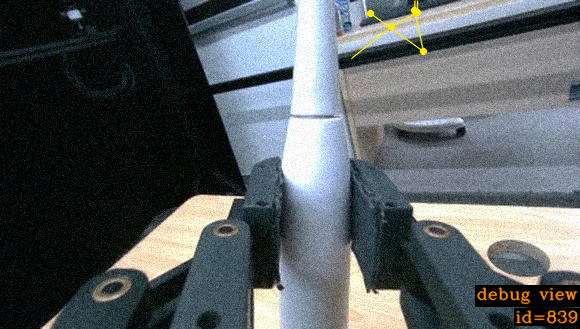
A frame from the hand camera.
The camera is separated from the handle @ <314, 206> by nine centimetres.
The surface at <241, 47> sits one hundred fifty-one centimetres from the camera.
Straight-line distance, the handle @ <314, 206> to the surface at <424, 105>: one hundred twenty-eight centimetres.
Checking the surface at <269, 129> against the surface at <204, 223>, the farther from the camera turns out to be the surface at <269, 129>.
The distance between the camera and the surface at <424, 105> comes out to one hundred twenty-two centimetres.
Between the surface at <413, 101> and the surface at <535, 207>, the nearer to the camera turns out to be the surface at <535, 207>.
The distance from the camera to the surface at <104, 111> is one hundred twenty-eight centimetres.
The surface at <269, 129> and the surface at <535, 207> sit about one hundred thirty-five centimetres from each other.
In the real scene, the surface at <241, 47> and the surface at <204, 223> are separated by one hundred twenty-one centimetres, point to point.
